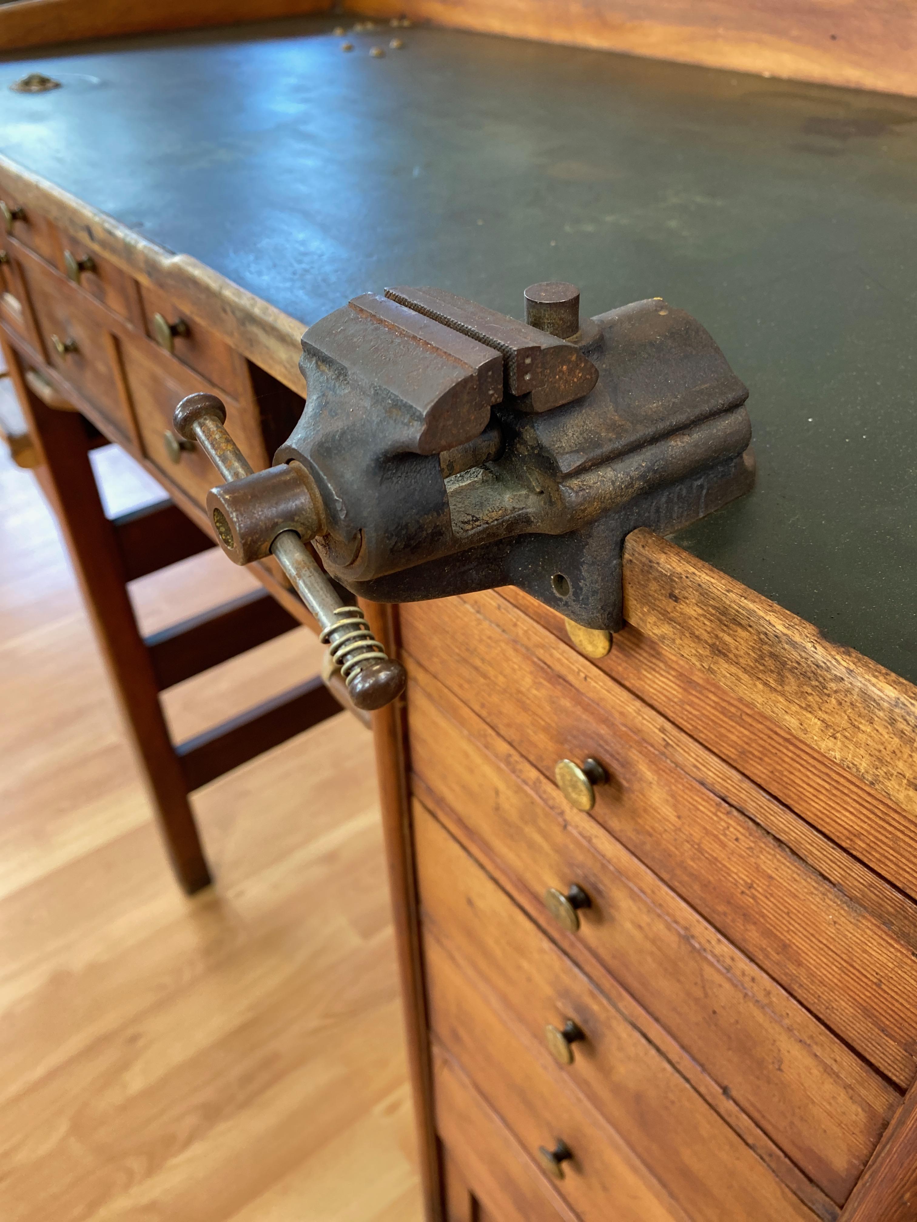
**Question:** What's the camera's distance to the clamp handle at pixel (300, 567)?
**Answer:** 53.8 cm.

